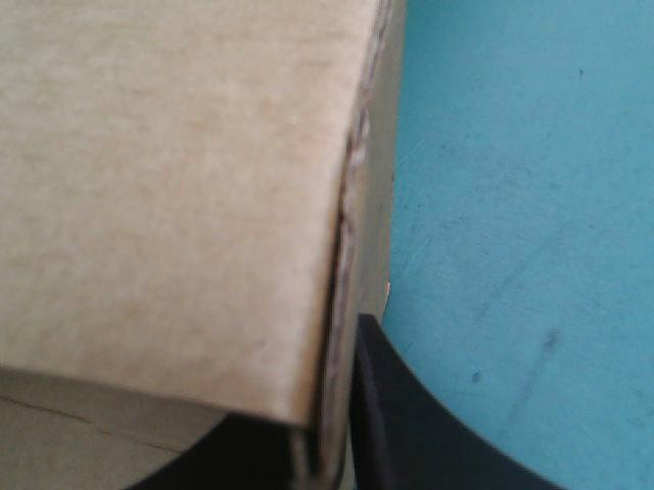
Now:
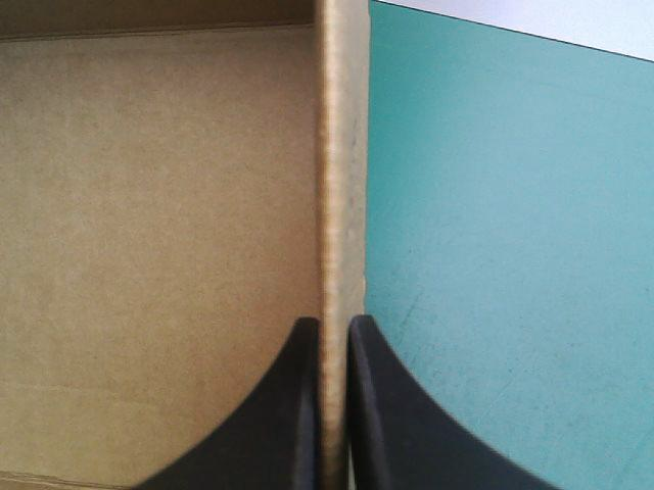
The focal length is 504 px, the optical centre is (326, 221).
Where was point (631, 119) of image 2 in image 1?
out of view
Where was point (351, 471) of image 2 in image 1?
on the gripper
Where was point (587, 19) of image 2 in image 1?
out of view
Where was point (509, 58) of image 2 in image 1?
out of view
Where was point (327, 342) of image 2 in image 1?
moved
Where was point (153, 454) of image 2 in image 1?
out of view
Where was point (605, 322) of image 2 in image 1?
[509, 102]
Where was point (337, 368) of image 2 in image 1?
moved
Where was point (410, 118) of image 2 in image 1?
out of view
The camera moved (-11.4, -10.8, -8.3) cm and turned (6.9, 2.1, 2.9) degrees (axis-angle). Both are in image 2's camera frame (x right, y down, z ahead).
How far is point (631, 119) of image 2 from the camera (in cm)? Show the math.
Same point in image 1: out of view, so can't triangulate
Depth ≈ 42.9 cm
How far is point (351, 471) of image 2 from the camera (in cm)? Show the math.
Same point in image 1: it moves with the camera, so can't triangulate
Depth ≈ 10.6 cm
